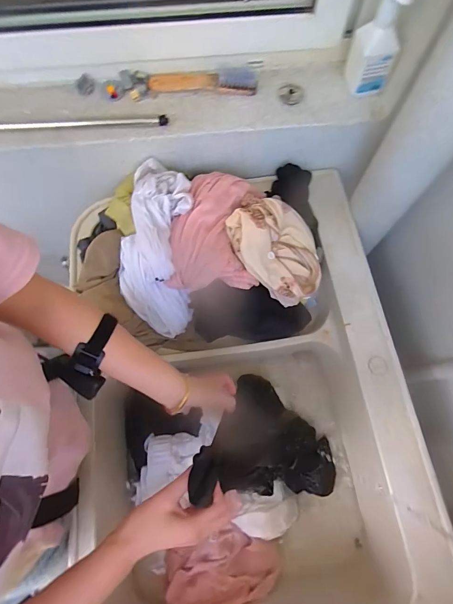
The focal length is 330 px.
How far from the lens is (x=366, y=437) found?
692 mm

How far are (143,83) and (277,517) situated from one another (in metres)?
0.873

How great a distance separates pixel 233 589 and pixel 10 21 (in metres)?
1.028

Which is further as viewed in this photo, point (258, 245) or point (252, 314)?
point (252, 314)

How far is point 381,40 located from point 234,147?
298 millimetres

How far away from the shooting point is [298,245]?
24.93 inches

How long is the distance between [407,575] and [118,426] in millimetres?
574

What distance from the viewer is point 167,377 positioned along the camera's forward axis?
1.532ft

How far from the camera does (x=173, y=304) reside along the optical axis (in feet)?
2.100

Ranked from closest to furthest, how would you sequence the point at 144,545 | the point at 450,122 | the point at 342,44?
the point at 144,545 → the point at 450,122 → the point at 342,44

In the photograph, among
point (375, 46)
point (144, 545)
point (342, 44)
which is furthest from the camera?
point (342, 44)

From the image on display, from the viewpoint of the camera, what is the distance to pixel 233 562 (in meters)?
0.644

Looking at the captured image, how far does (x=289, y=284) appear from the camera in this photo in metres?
0.599

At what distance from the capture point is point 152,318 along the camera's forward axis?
0.650 metres

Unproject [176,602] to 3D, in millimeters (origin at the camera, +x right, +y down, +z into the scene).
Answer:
(-88, 527, 615)

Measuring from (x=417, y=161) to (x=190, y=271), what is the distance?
0.402 metres

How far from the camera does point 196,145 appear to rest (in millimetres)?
644

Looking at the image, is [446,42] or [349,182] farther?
[349,182]

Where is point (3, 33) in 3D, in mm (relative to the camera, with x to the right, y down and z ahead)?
(-360, -435, 530)

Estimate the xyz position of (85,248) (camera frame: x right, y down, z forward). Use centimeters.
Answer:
(-26.9, -10.2, 63.8)

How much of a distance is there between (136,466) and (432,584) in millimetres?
537

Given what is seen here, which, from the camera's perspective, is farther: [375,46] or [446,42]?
[375,46]

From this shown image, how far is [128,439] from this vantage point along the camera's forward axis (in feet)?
2.354
